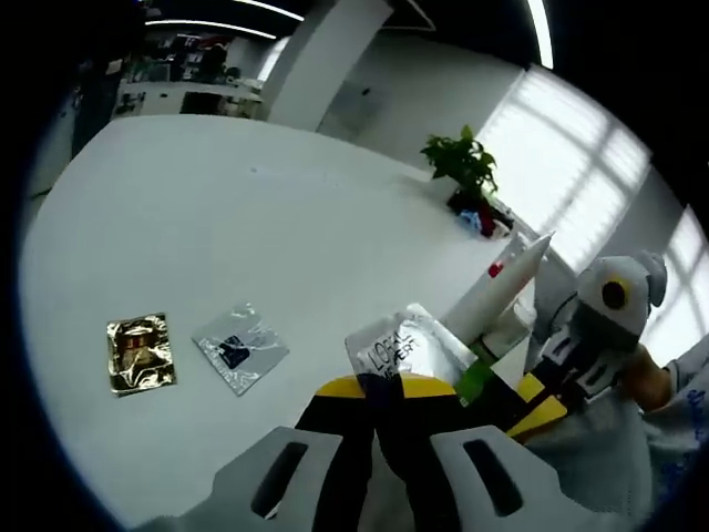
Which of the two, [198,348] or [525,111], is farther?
[525,111]

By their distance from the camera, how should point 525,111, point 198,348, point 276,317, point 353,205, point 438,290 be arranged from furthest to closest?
point 525,111 > point 353,205 > point 438,290 > point 276,317 > point 198,348

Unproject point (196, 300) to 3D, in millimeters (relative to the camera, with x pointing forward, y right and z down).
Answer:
(159, -158, 24)

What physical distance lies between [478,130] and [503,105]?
1.493ft

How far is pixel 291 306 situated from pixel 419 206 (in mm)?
619

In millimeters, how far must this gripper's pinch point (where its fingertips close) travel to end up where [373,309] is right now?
146

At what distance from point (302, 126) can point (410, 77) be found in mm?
1447

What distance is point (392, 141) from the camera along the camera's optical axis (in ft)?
8.056

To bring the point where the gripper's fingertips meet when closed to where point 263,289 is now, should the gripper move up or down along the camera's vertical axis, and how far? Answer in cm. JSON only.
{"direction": "up", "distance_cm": 3.4}

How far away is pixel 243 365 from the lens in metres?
0.147

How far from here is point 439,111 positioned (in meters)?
2.088

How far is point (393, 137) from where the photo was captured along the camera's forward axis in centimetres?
243.2

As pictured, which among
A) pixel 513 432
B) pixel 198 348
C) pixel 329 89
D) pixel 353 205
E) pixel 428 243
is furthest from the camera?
pixel 329 89

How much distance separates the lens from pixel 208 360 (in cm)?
13.3

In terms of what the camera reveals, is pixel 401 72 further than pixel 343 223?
Yes

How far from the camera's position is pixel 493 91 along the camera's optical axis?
1726mm

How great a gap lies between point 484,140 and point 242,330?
2.624 metres

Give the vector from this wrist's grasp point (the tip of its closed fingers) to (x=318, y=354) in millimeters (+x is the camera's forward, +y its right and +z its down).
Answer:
(66, -49, 20)

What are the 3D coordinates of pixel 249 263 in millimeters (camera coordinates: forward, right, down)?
(224, -136, -11)

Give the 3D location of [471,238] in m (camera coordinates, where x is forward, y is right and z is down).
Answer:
(0.793, 0.336, -0.123)

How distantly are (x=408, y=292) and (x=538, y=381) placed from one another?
0.222 m

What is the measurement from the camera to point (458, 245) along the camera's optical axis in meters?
0.632

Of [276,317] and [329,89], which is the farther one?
[329,89]

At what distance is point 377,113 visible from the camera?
2.427 metres

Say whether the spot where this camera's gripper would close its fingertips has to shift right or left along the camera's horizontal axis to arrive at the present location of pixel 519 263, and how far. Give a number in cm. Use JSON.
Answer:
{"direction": "right", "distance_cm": 9.6}

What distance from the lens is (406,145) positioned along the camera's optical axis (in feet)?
7.869

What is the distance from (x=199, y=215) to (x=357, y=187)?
1.353 feet
